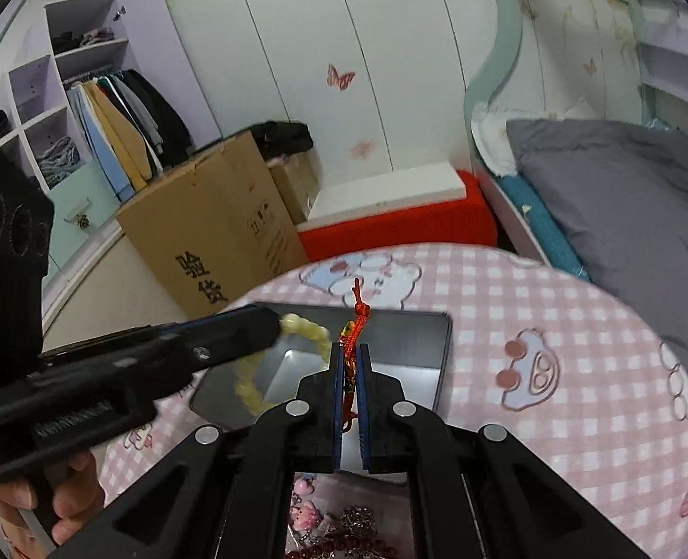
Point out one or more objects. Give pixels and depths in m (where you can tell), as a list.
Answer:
- box (419, 345): 0.173 m
- bed (632, 185)
- pink checked cloth (561, 350): 0.165 m
- cardboard carton (211, 246): 0.760 m
- red cord bracelet (355, 331)
- red stool (395, 223): 1.045 m

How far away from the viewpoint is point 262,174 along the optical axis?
0.887 m

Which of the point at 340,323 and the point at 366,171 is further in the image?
the point at 366,171

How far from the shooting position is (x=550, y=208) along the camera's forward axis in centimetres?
65.0

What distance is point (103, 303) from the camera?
2.228 ft

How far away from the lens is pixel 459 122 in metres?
1.067

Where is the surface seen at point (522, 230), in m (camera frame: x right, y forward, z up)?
(0.529, 0.745, 0.147)

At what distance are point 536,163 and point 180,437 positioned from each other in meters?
1.053

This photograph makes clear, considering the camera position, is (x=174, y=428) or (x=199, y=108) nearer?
(x=174, y=428)

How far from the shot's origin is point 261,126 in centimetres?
91.7

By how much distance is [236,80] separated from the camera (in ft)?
3.331

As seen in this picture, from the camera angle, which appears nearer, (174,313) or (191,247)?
(191,247)

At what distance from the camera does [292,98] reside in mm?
1078

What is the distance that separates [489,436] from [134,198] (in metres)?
1.038

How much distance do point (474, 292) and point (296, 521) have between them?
220mm

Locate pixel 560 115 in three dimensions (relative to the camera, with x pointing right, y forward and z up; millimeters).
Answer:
(975, 889, 744)

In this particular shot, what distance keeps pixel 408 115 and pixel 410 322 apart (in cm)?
119.7

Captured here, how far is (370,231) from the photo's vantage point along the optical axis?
1077 millimetres
